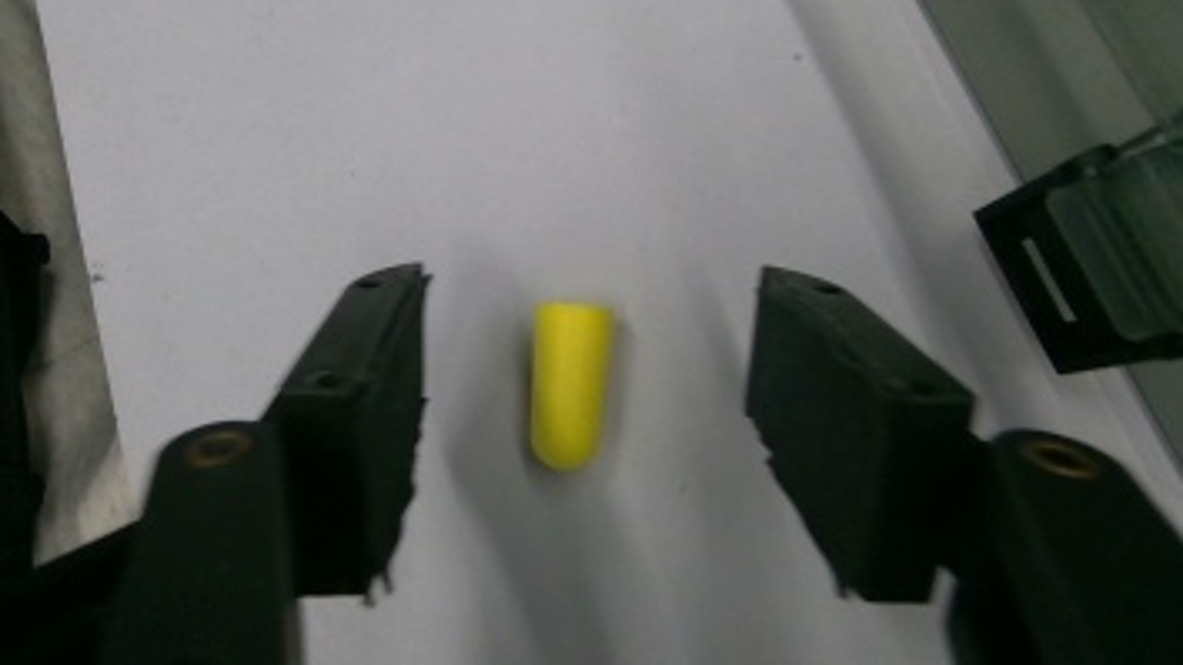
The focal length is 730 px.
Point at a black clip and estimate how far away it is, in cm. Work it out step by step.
Location: (1104, 272)
Edges: (1097, 148), (1124, 361)
Size in the image = √((1124 − 1097)² + (361 − 148)²) = 215 px
Real size ≈ 2.8 cm
Depth = focal length × real size / size in the image = 730 × 2.8 / 215 = 9.5 cm
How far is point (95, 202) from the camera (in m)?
0.13
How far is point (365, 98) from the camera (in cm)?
13.3
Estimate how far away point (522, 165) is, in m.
0.13
